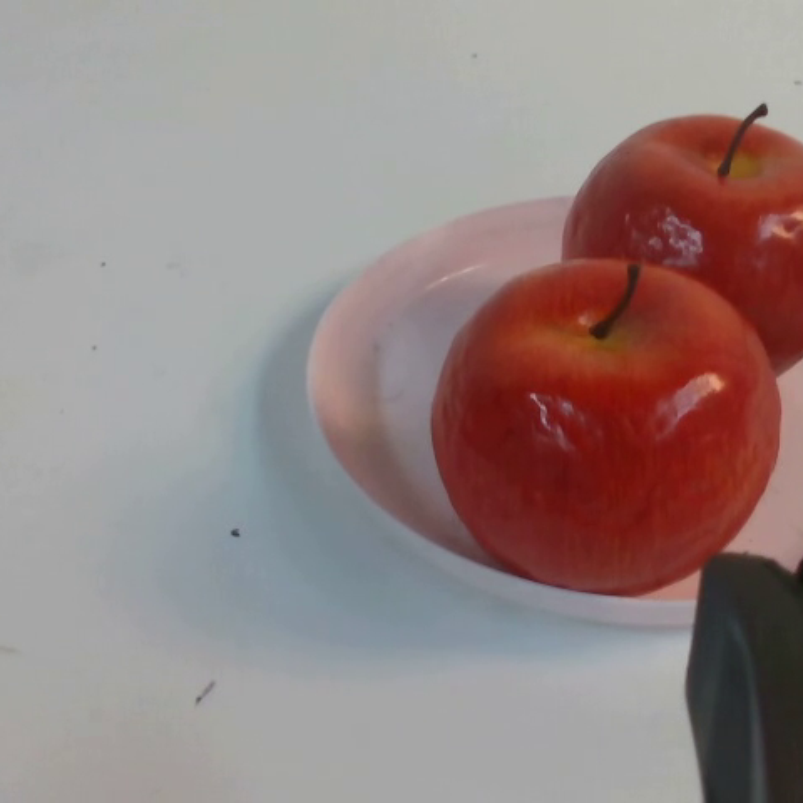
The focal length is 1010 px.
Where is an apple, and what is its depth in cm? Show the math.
Position in the image: (606, 405)
Opposite edges: (434, 399), (776, 453)
Apparent size = √((776 - 434)² + (453 - 399)²) = 346 px
Physical size ≈ 7.9 cm
Distance = focal length × physical size / apparent size = 1010 × 7.9 / 346 = 23.1 cm
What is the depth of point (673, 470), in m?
0.22
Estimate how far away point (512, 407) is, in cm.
22.1
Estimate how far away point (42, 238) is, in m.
0.40
